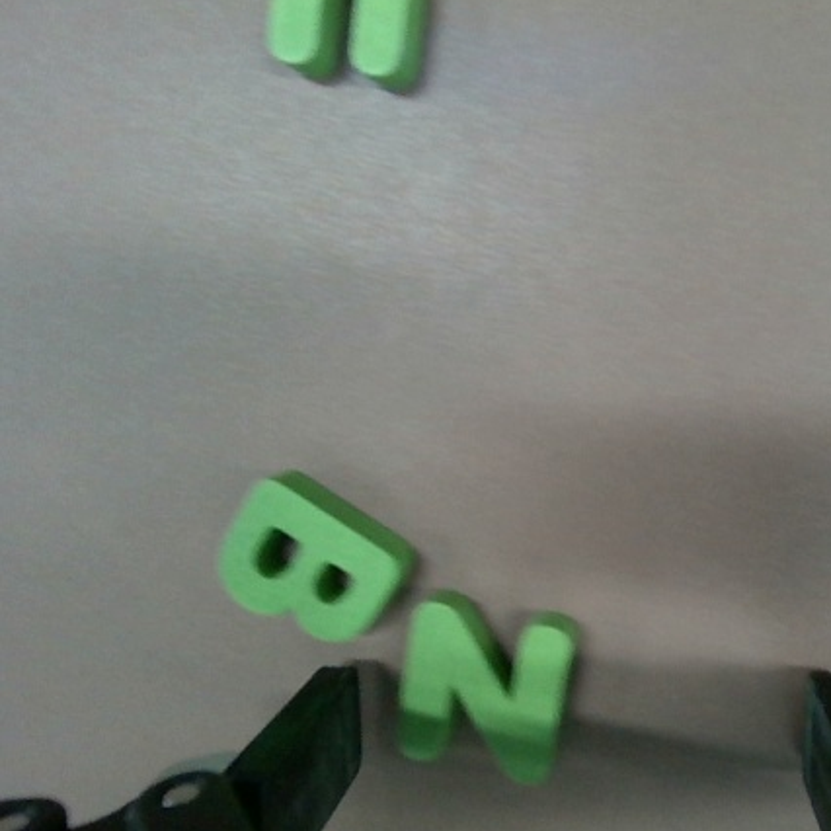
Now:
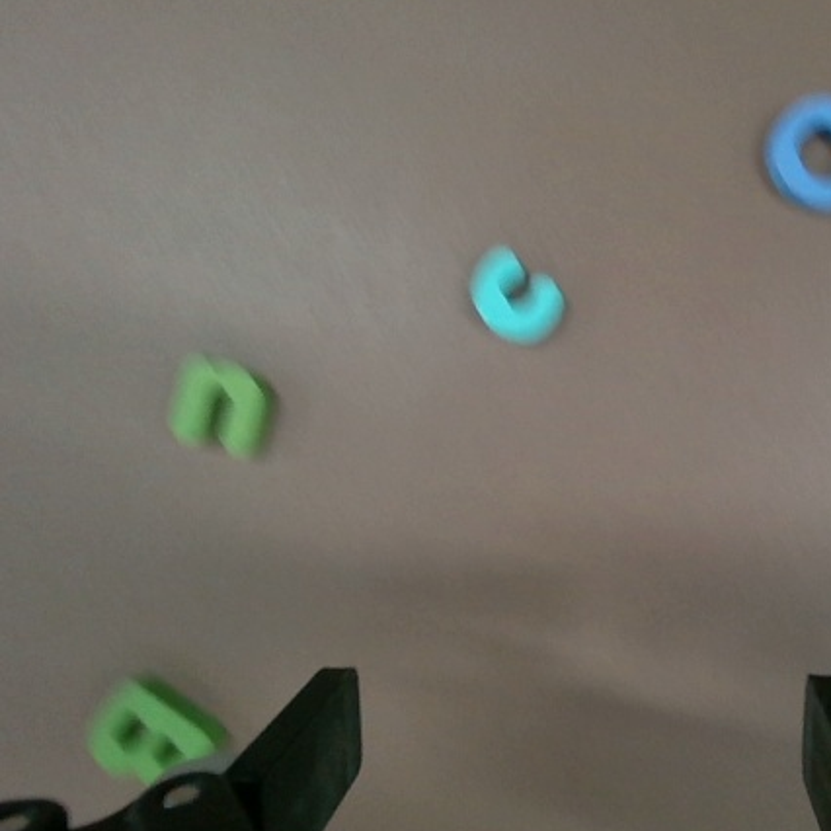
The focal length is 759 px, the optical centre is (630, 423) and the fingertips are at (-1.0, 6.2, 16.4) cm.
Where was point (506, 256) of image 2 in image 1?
out of view
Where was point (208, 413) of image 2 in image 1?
[334, 7]
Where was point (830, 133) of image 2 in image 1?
out of view
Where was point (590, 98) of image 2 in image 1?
out of view
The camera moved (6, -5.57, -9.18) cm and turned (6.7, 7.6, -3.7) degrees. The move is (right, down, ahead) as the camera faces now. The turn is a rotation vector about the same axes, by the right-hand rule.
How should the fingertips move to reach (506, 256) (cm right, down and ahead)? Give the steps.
In image 1: out of view, so can't triangulate
Estimated depth ≈ 22.3 cm
Right of the camera = (x − centre x) × depth ÷ focal length = (506 − 630) × 22.3 ÷ 759 = -3.6 cm
Down from the camera = (y − centre y) × depth ÷ focal length = (256 − 423) × 22.3 ÷ 759 = -4.9 cm
Offset = (right, down, depth) − fingertips = (-3.6, -4.9, 22.3) − (-1.0, 6.2, 16.4) = (-2.6, -11.1, 5.9) cm
Between the fingers? no
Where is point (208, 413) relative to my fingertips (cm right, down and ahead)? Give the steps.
In image 1: (334, 7)
Lens distortion: small
Corrected for the turn = (334, 7) rotated by (-6.7, -7.6, 3.7) degrees = (258, 75)
Parallax in y = 75 − 413 = -338 px
Pixels from centre = 75 − 423 = -348 px
Depth = (focal length × move down − pixels from centre × move ahead) ÷ parallax = (759 × (-5.57) − (-348) × (-9.18)) ÷ (-338) = (-4227.63 − 3194.64) ÷ (-338) = -7422.27 ÷ (-338) = 22.0 cm
Right of the camera ≈ -12.4 cm
Down from the camera ≈ -0.3 cm
Offset = (right, down, depth) − fingertips = (-12.4, -0.3, 22.0) − (-1.0, 6.2, 16.4) = (-11.4, -6.5, 5.6) cm
Between the fingers? no
